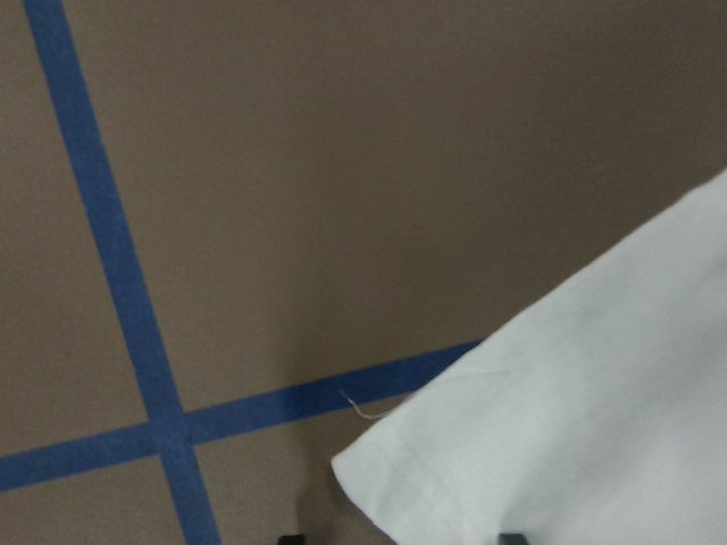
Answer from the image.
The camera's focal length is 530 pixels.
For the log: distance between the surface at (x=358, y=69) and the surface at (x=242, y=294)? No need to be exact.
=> 0.07 m
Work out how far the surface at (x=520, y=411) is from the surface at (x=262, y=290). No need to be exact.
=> 0.08 m
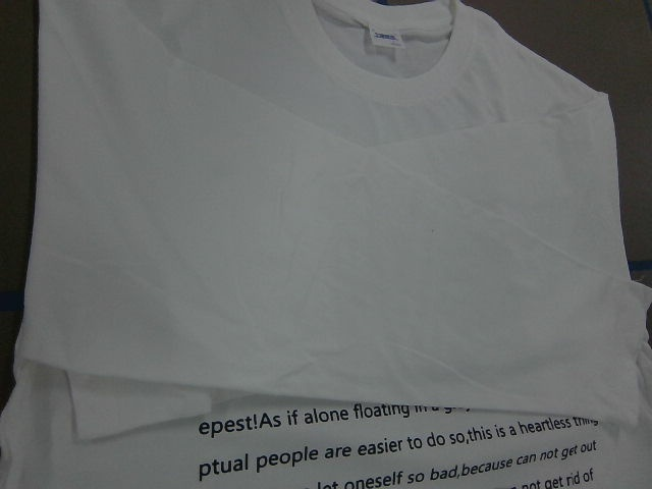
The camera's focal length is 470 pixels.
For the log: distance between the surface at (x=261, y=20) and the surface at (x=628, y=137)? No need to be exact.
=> 0.41 m
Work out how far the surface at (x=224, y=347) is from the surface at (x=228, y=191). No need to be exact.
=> 0.10 m
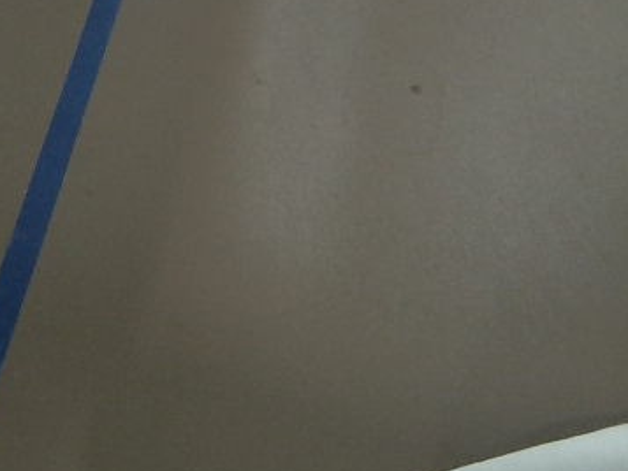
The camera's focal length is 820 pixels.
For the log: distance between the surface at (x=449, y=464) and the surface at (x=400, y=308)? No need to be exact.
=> 0.05 m
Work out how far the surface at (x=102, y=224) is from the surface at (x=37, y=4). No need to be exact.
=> 0.09 m
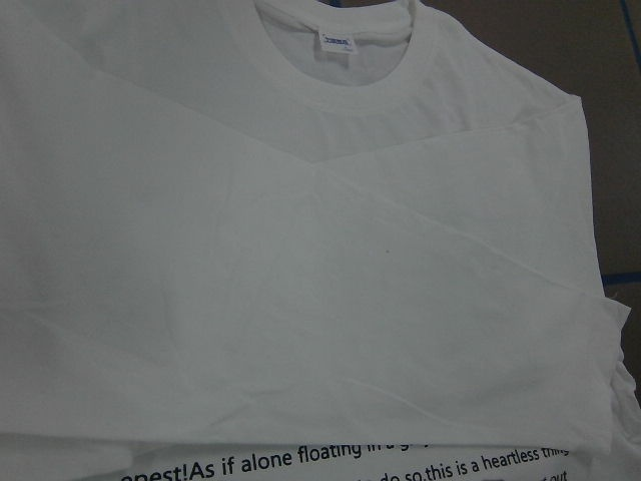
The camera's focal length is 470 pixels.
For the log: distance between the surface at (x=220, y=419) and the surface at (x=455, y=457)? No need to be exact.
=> 0.17 m
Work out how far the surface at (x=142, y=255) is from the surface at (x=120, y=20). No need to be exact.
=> 0.16 m
